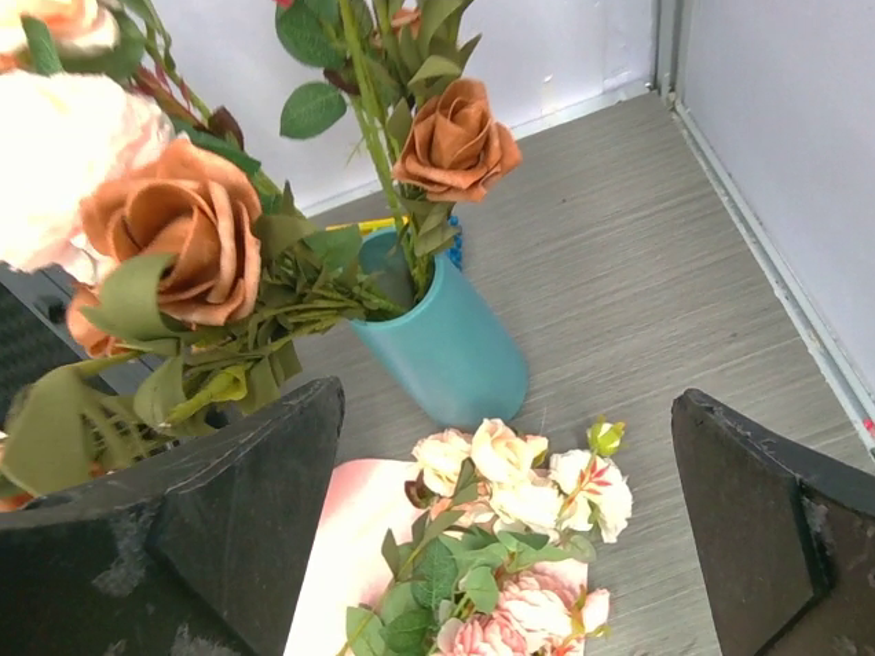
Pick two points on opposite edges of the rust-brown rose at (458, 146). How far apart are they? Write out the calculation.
Real size ≈ 4.2 cm
Edges: (417, 185), (491, 116)
Apparent size = √((491 − 417)² + (185 − 116)²) = 101 px
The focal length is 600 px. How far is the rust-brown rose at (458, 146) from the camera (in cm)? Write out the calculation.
Depth = focal length × real size / apparent size = 600 × 4.2 / 101 = 25.0 cm
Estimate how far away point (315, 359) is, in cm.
59.5
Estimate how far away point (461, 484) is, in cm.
43.7
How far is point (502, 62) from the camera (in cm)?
62.3
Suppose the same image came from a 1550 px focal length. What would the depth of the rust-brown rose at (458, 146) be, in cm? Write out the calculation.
Depth = focal length × real size / apparent size = 1550 × 4.2 / 101 = 64.5 cm
